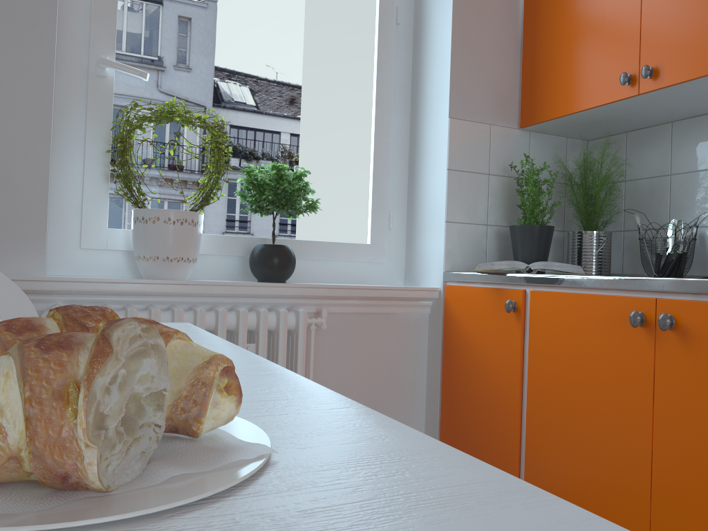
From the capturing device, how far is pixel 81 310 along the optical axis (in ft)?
0.87

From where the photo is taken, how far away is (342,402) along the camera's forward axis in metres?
0.37

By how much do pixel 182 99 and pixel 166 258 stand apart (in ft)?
1.91

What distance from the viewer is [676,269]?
196 centimetres

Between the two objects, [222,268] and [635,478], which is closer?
[635,478]

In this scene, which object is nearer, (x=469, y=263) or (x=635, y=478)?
(x=635, y=478)

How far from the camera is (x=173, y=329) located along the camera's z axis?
0.28 meters

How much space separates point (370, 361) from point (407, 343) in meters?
0.16

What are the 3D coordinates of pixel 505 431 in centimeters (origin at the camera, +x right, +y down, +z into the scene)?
(51, 52, 184)

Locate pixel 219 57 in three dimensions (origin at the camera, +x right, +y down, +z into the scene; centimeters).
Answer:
(-40, -69, 210)

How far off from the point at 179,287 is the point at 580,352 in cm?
114

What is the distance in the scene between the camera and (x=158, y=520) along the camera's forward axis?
19cm

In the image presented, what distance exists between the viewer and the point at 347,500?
0.21m

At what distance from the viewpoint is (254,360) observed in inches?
20.6

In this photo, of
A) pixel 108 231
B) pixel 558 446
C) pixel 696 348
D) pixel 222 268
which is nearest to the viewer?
pixel 696 348

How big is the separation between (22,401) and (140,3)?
2.07 metres

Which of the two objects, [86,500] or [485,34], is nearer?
[86,500]

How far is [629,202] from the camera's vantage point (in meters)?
2.27

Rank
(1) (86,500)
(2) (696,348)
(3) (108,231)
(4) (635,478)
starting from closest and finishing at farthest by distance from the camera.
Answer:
(1) (86,500) → (2) (696,348) → (4) (635,478) → (3) (108,231)

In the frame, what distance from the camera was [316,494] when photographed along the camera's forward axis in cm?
22

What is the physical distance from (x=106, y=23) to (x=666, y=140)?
1.92 metres

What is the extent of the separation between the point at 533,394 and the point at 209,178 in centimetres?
118

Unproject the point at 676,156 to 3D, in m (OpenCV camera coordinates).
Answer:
(1.17, -0.35, 2.11)
